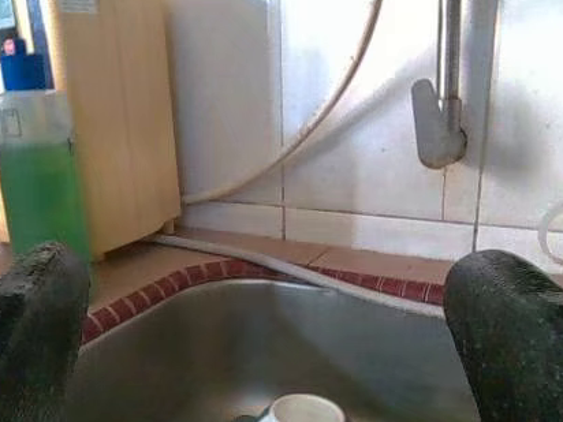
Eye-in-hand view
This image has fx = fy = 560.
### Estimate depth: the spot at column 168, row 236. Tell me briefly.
About 58.3cm from the camera.

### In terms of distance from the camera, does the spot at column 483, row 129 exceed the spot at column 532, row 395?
Yep.

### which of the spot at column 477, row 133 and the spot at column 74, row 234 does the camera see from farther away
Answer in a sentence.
The spot at column 477, row 133 sits farther back.

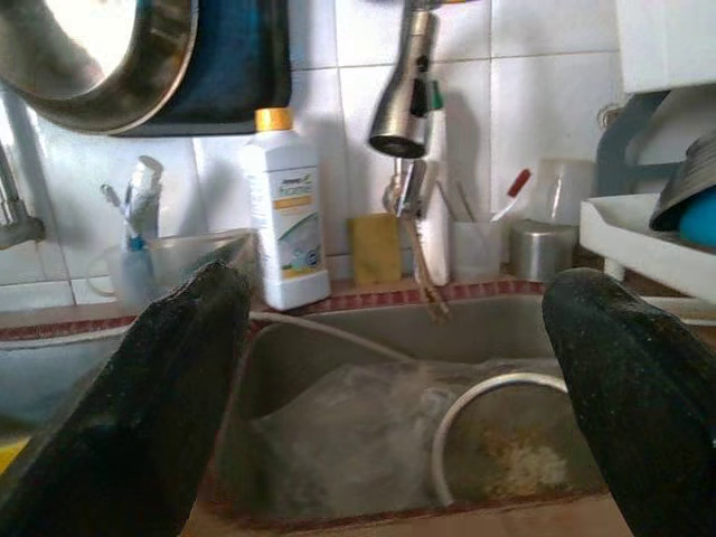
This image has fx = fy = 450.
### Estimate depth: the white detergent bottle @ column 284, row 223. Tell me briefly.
About 50.7cm from the camera.

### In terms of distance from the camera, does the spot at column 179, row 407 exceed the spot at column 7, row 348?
Nope.

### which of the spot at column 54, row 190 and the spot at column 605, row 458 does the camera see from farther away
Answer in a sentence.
The spot at column 54, row 190 sits farther back.

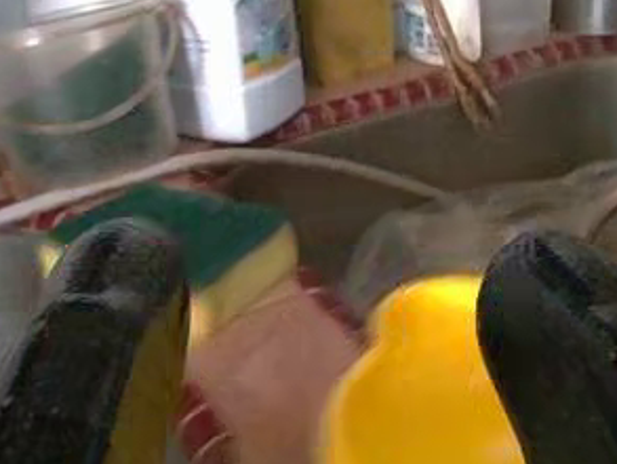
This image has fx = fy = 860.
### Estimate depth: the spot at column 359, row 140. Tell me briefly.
About 58.0cm from the camera.

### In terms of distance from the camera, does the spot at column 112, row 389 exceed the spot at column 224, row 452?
Nope.

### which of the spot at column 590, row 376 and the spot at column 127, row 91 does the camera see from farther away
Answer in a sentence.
The spot at column 127, row 91 sits farther back.

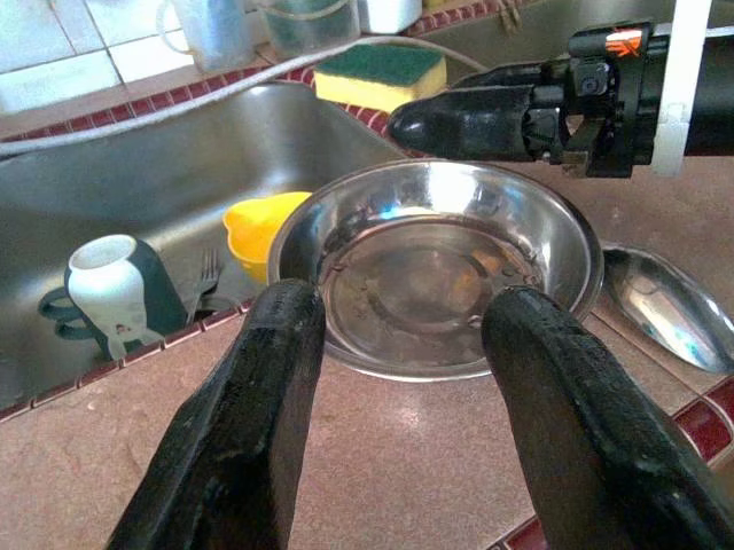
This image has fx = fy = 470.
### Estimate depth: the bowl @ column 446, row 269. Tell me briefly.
About 24.3cm from the camera.

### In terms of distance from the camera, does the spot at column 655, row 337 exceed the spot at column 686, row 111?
Yep.

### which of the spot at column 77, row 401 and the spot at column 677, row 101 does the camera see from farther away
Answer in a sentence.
The spot at column 77, row 401 sits farther back.

